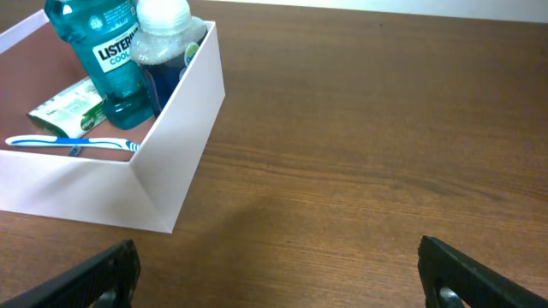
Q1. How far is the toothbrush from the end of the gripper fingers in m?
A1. 0.314 m.

